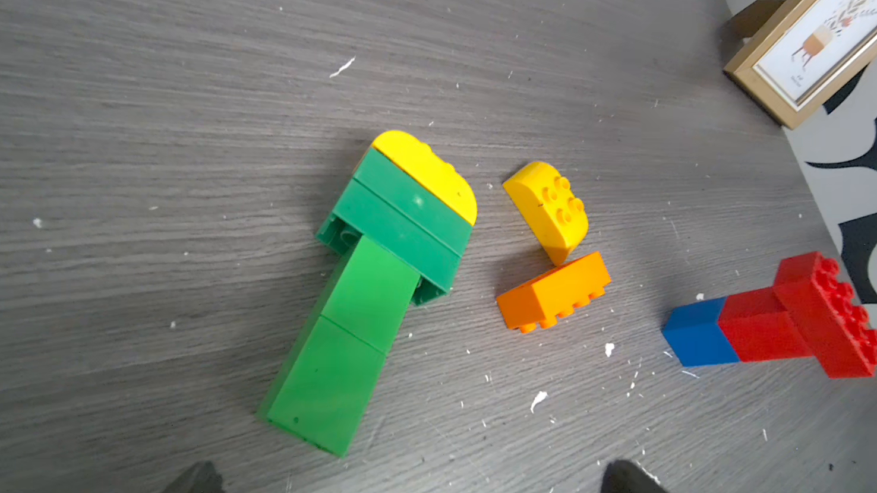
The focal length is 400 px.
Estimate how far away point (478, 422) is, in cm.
20.5
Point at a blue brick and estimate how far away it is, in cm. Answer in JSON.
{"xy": [693, 332], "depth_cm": 28.5}
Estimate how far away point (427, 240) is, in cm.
18.2
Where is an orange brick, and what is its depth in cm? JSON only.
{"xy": [542, 300], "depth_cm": 20.7}
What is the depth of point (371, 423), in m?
0.18
